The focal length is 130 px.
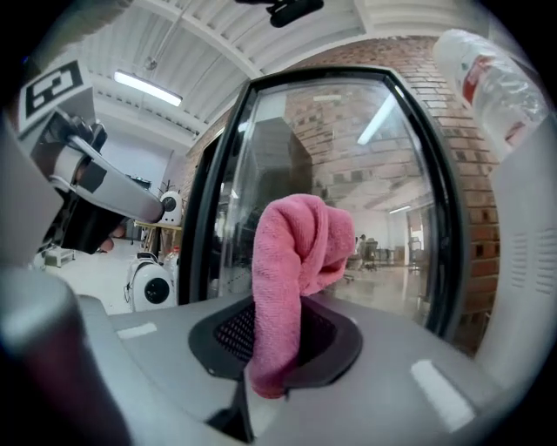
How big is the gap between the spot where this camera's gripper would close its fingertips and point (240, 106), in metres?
0.327

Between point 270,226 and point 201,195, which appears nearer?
point 270,226

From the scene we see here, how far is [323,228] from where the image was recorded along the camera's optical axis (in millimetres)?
90

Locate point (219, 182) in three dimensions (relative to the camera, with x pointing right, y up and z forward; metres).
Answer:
(-0.094, 0.066, 0.192)

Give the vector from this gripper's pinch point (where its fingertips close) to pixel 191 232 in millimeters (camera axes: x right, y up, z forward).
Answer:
(-336, 23, 348)

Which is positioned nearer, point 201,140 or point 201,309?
point 201,309

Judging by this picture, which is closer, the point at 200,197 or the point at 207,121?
the point at 200,197

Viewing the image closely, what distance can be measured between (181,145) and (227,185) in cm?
325.2

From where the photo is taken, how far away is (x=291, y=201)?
0.095 meters

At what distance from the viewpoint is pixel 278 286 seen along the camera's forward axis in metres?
0.076

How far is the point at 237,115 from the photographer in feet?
0.690

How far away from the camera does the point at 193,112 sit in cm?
180.6

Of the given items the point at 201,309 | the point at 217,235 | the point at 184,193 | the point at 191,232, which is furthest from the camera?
the point at 184,193

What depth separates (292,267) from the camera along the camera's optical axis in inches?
3.21

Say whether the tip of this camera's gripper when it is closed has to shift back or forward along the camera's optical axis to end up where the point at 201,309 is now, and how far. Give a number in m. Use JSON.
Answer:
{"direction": "back", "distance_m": 0.048}

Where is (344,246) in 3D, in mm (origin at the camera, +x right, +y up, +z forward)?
(51, -18, 97)

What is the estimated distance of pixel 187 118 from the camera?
1.828 metres

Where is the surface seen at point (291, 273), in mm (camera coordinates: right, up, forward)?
(7, -31, 80)

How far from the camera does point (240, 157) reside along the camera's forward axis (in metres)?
0.211

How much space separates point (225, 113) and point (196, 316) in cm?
227.5

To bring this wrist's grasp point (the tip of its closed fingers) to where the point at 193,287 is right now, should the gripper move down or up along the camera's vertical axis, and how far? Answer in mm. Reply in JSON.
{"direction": "down", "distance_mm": 40}

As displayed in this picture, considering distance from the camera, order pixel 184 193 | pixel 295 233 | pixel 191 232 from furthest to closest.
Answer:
pixel 184 193 → pixel 191 232 → pixel 295 233

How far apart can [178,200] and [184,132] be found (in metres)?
2.044

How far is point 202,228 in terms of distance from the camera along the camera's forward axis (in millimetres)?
176

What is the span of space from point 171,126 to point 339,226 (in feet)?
11.570

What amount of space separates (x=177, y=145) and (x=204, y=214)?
131.40 inches

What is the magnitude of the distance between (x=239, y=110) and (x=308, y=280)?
0.318 meters
